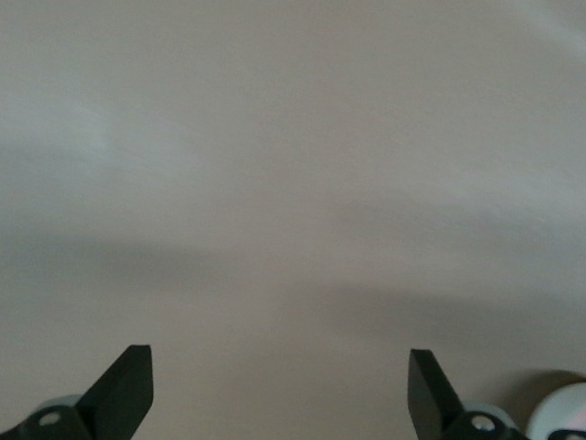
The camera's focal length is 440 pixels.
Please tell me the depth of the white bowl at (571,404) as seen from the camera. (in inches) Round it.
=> ~13 in.
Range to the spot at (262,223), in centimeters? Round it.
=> ~34 cm.
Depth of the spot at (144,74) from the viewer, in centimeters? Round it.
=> ~34 cm.
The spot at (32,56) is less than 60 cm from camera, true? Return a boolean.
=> True
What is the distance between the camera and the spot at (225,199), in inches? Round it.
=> ~14 in.
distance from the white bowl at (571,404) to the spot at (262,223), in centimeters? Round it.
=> ~27 cm.
